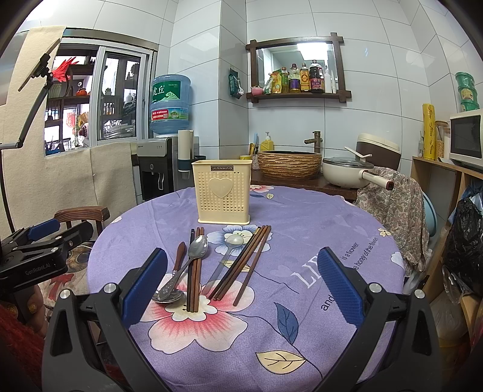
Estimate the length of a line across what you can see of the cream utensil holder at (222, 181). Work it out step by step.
True size: about 13.0 cm
Opposite edges: (195, 192), (249, 192)
Size in pixels = 249 - 195 = 54 px
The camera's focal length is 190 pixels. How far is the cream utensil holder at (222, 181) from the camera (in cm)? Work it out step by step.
Depth = focal length * true size / size in pixels = 190 * 13.0 / 54 = 45.7 cm
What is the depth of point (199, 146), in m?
1.180
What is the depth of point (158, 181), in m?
1.093
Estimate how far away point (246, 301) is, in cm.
21.9
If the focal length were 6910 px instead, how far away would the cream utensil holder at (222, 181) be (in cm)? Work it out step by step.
Depth = focal length * true size / size in pixels = 6910 * 13.0 / 54 = 1663.5 cm
